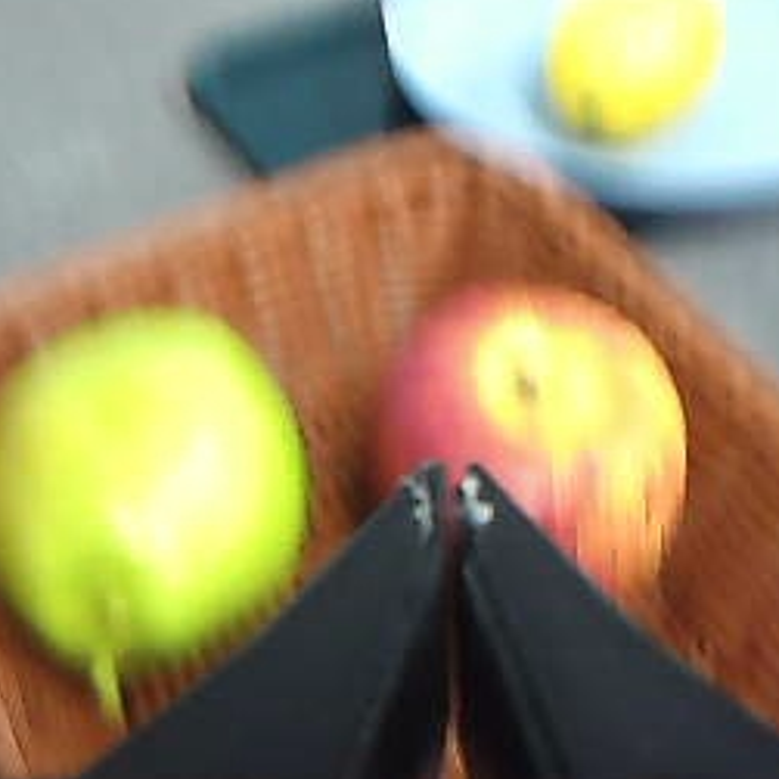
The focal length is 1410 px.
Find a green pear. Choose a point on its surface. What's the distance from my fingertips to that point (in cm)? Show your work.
Where the fingertips would meet: at (450, 513), depth ≈ 13.3 cm
Green pear: at (141, 476), depth ≈ 29.2 cm
Ahead = object depth - fingertip depth = 29.2 - 13.3 = 15.9 cm
Right of the fingertips ≈ -6.4 cm
Down from the fingertips ≈ 2.5 cm
Straight-line distance = √(ahead² + right² + down²) = √(15.9² + (-6.4)² + 2.5²) = 17.3 cm
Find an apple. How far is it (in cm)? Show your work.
Pixel: (535, 383)
Edges: (395, 360), (685, 480)
Span in pixels = √((685 - 395)² + (480 - 360)²) = 314 px
True span ≈ 7.1 cm
Depth = focal length × true span / span in pixels = 1410 × 7.1 / 314 = 31.9 cm
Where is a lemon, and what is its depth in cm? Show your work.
Pixel: (637, 38)
Edges: (564, 4), (711, 78)
Span in pixels = √((711 - 564)² + (78 - 4)²) = 165 px
True span ≈ 5.6 cm
Depth = focal length × true span / span in pixels = 1410 × 5.6 / 165 = 47.9 cm
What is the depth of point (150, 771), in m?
0.080
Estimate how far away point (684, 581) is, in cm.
34.4
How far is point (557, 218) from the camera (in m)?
0.381
